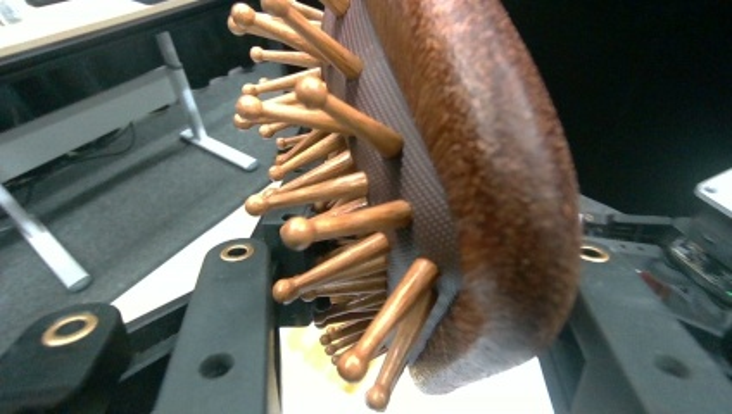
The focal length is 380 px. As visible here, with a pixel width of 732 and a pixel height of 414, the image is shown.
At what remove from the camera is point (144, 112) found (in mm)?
1527

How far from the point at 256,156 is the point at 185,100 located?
14.36 inches

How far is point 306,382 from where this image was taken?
35.5 cm

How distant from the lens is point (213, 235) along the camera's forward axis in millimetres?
515

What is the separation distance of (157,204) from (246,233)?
1.186 meters

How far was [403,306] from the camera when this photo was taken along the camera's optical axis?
65mm

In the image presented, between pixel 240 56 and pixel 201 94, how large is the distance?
32.7 cm

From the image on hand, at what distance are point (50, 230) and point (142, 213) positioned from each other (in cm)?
32.6

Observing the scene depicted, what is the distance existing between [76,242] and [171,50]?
0.799 metres

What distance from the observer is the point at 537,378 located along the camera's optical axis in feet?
1.144

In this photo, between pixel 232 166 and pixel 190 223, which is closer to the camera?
pixel 190 223

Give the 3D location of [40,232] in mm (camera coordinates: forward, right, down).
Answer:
(1307, -1146, 87)

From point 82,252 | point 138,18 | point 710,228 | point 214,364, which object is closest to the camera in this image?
point 214,364

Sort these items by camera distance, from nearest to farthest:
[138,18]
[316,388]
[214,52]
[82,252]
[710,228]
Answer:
[710,228] < [316,388] < [138,18] < [82,252] < [214,52]

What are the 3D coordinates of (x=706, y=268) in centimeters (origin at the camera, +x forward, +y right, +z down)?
(22.6, 20.7, 3.7)

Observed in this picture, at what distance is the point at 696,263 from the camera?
0.230m

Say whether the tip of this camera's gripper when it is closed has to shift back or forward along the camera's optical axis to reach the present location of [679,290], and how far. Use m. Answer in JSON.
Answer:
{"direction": "forward", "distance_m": 0.124}

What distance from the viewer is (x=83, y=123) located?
53.91 inches

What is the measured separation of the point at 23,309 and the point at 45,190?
2.098 ft

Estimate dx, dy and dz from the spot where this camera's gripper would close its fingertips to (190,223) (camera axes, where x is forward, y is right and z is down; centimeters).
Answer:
(129.9, -66.5, 6.5)

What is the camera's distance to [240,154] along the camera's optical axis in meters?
1.675

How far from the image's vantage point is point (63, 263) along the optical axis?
4.031 ft

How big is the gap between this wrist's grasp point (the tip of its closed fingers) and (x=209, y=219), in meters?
1.443

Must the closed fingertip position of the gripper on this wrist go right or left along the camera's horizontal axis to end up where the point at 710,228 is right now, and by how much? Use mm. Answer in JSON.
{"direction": "right", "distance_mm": 197}

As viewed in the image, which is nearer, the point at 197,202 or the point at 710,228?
the point at 710,228

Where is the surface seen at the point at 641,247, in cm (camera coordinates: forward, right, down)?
(25.6, 18.9, 2.8)
